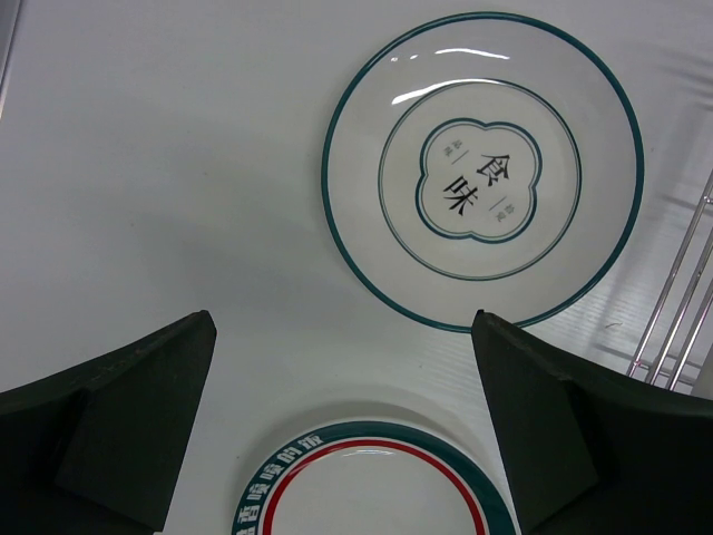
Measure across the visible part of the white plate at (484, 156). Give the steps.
Physical size ≈ 20.3 cm
Edge pixels: (322, 188), (642, 153)
Apparent size = √((642 - 322)² + (188 - 153)²) = 322 px
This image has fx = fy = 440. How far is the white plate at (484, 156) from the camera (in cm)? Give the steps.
Distance from the camera = focal length · physical size / apparent size = 440 · 20.3 / 322 = 27.7 cm
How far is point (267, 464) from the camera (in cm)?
29.8
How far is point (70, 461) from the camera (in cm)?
7.7
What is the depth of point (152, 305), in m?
0.316
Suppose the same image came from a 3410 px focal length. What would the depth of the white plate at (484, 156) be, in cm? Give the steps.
Distance from the camera = focal length · physical size / apparent size = 3410 · 20.3 / 322 = 215.0 cm
